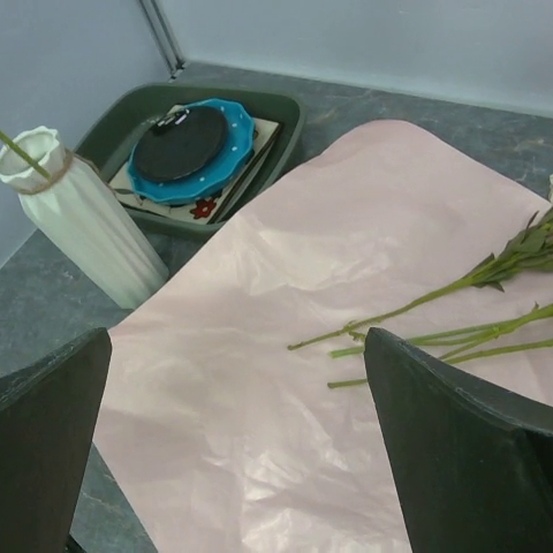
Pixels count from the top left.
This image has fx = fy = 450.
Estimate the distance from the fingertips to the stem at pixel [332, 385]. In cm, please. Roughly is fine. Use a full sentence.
The distance separating the stem at pixel [332, 385] from the fingertips is 34 cm.
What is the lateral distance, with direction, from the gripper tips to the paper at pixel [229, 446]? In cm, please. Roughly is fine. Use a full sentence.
To line the gripper up with the paper at pixel [229, 446], it needs to move 1 cm to the left.
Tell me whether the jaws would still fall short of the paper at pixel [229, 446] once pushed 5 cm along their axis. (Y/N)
Y
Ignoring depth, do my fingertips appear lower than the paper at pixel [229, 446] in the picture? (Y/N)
N.
